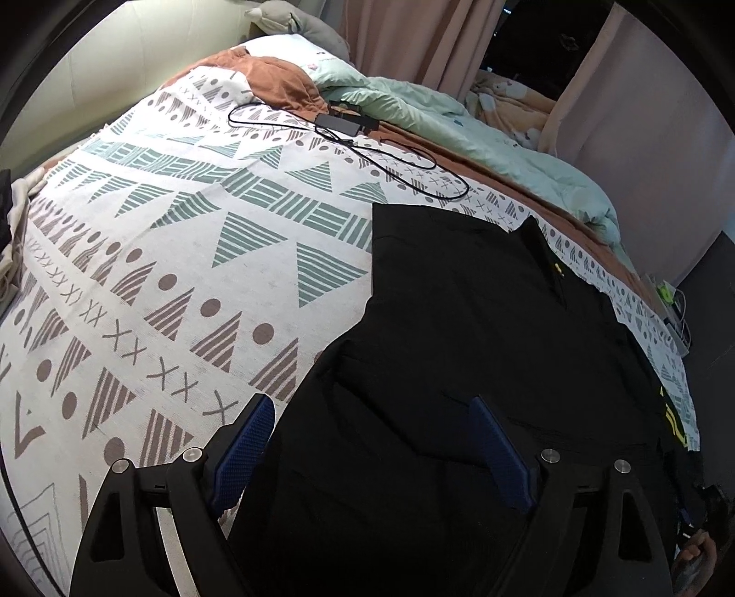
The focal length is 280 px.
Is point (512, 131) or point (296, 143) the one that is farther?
point (512, 131)

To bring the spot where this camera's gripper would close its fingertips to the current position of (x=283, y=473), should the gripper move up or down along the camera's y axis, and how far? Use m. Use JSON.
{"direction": "down", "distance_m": 0.038}

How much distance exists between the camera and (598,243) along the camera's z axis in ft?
2.13

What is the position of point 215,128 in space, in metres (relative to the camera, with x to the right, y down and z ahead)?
(-0.288, -0.359, 0.387)

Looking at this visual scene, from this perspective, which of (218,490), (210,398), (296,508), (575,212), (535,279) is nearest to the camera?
(218,490)

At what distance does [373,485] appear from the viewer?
123mm

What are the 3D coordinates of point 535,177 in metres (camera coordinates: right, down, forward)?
(0.531, -0.450, 0.698)

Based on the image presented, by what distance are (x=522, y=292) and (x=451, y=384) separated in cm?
16.0

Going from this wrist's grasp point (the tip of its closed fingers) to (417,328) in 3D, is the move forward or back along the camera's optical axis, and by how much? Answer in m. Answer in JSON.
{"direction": "forward", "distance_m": 0.061}

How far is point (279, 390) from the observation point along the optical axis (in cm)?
16.0

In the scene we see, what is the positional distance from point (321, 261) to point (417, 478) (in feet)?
0.61

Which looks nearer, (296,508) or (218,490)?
(218,490)

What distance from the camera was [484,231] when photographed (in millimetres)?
328

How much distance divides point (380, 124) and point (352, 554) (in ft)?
2.44

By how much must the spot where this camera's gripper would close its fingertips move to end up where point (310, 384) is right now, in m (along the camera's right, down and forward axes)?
(-0.031, 0.001, 0.019)

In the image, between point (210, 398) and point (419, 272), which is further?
point (419, 272)

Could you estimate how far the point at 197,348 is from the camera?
0.16 metres

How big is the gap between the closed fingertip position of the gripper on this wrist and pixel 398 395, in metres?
0.03

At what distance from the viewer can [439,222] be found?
0.31 meters

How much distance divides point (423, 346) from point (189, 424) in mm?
152

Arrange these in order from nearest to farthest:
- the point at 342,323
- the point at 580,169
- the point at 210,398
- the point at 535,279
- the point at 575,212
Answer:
the point at 210,398
the point at 342,323
the point at 535,279
the point at 575,212
the point at 580,169

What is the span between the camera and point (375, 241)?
0.27m

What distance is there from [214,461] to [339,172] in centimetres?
37.2

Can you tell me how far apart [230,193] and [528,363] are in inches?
13.19

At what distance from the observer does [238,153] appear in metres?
0.33

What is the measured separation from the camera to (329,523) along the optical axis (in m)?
0.10

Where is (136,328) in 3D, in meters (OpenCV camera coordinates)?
(-0.154, 0.006, 0.142)
